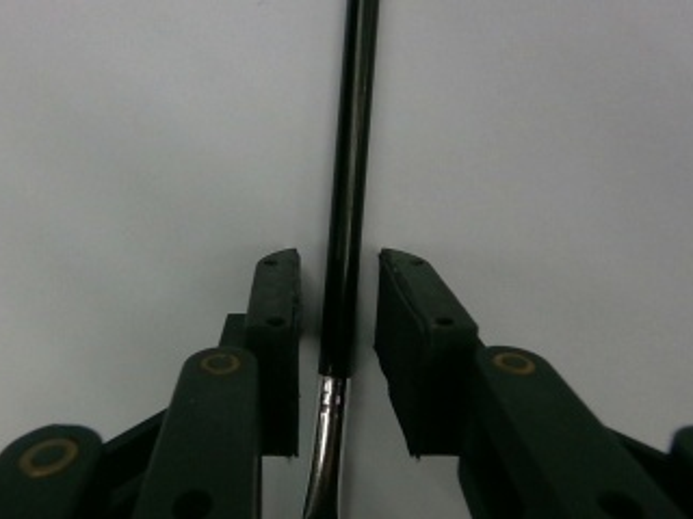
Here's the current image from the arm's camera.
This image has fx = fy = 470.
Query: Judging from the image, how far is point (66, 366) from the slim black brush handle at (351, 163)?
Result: approximately 8.4 cm
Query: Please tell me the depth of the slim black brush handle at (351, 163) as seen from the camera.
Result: approximately 10.8 cm
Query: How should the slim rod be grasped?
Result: Centre the fingers on its black shaft and close them gently from both sides.
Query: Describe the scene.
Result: Two dark gripper fingers sit open on either side of a slim, glossy black rod with a shiny metal section at its lower end. The background is a plain, pale grey surface. Nothing else is clearly visible.
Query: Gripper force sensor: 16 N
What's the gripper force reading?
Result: 16 N
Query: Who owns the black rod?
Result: Can't tell from the photo.
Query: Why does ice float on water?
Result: Ice is less dense than liquid water.
